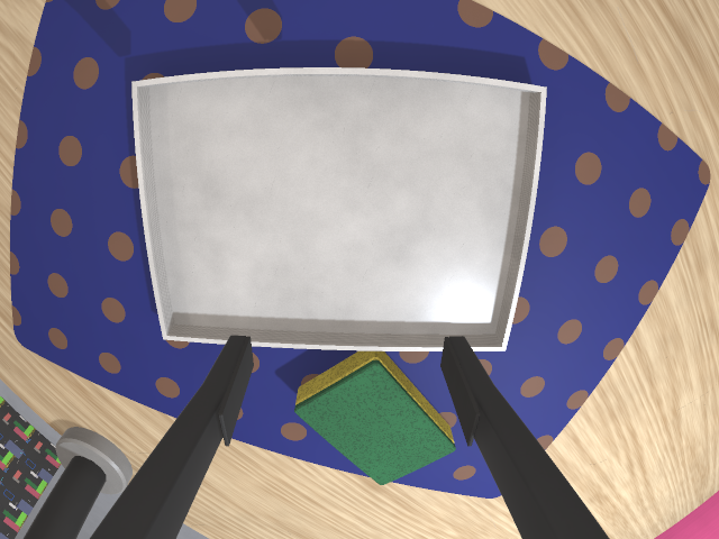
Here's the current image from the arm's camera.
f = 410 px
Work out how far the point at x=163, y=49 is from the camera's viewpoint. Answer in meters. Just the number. 0.206
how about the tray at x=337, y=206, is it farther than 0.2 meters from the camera yes
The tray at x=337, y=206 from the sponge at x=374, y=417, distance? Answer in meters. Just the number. 0.151
